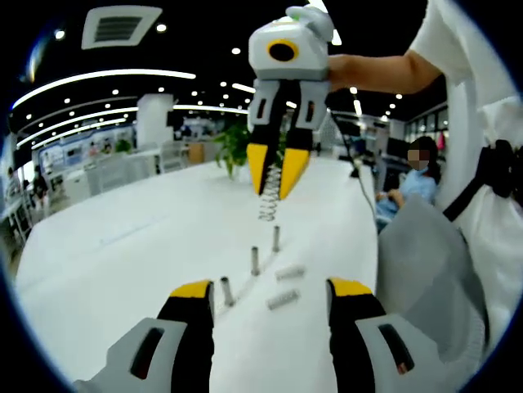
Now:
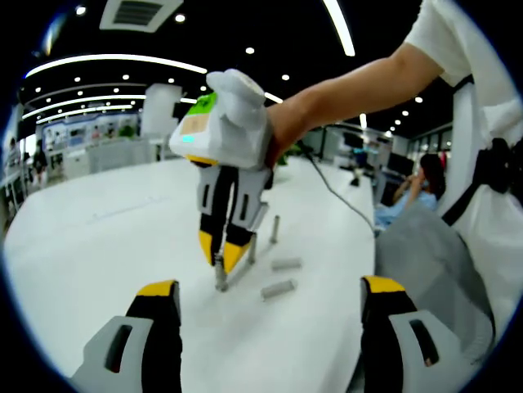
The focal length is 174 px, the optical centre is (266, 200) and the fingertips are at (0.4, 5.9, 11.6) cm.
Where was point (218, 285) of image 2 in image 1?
[226, 300]
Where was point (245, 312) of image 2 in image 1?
[253, 324]
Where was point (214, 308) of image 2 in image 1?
[224, 322]
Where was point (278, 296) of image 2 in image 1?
[283, 306]
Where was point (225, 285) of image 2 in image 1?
[232, 299]
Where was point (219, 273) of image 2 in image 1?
[226, 290]
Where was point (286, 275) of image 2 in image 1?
[289, 284]
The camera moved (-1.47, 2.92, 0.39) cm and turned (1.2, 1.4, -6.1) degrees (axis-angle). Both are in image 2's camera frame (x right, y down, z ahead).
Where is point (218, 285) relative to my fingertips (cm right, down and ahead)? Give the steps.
Match in image 1: (226, 300)
Lens distortion: too large to triangulate
Depth by eye ≈ 21.0 cm
Right of the camera ≈ -6.6 cm
Down from the camera ≈ 11.6 cm
From the fingertips = (right, down, depth) - fingertips = (-6.6, 11.6, 21.0) - (0.4, 5.9, 11.6) = (-7.0, 5.7, 9.4) cm
If I closed now, would that point be between the fingertips? no
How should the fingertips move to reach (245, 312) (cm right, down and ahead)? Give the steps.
Match in image 1: (253, 324)
Lens distortion: too large to triangulate
Depth by eye ≈ 18.7 cm
Right of the camera ≈ -2.7 cm
Down from the camera ≈ 14.2 cm
From the fingertips = (right, down, depth) - fingertips = (-2.7, 14.2, 18.7) - (0.4, 5.9, 11.6) = (-3.1, 8.3, 7.1) cm
If I closed now, would that point be between the fingertips? no
